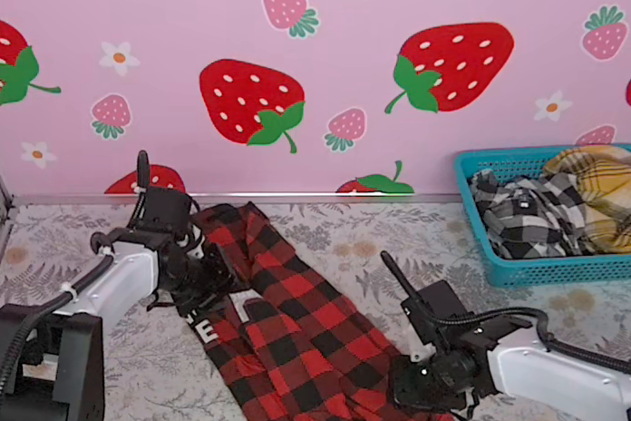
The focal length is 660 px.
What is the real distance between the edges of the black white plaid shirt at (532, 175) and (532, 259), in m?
0.17
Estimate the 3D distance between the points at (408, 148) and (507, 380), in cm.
63.3
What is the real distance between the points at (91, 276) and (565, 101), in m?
0.86
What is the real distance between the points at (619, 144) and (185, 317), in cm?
82.1
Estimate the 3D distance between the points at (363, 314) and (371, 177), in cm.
30.2
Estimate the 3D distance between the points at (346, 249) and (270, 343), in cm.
25.9
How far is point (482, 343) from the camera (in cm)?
67.7
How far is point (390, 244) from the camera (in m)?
1.17
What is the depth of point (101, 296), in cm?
63.5
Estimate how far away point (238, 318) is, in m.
1.01
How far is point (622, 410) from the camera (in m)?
0.52
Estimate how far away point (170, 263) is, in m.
0.77
